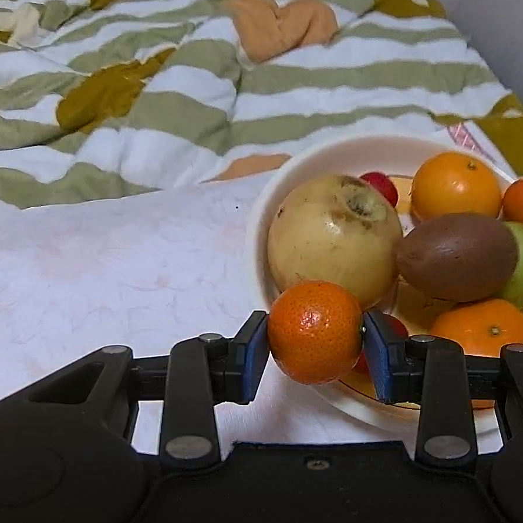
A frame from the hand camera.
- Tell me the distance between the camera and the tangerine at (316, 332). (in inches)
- Around 5.3 inches
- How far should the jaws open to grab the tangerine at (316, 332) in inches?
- Around 1.2 inches
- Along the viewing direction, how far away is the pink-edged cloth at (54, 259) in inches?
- Around 9.4 inches
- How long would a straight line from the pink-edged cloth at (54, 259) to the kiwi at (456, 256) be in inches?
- Around 9.2 inches
